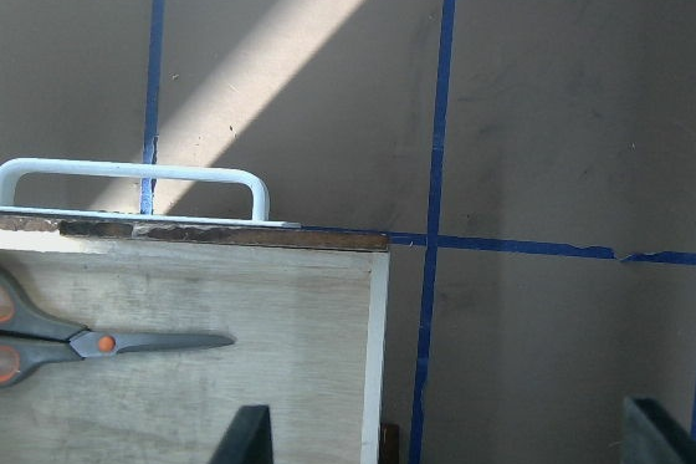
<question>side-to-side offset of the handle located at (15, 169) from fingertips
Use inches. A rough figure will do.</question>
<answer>It's 10 in to the left.</answer>
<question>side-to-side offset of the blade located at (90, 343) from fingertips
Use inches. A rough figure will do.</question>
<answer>It's 8 in to the left.</answer>
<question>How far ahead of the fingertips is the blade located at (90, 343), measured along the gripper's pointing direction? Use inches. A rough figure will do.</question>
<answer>8 in forward.</answer>
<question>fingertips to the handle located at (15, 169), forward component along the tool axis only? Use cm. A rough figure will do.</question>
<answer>Something like 21 cm.</answer>
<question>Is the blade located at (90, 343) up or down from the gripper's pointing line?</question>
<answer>It's down.</answer>
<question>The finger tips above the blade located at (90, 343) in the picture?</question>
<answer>No.</answer>
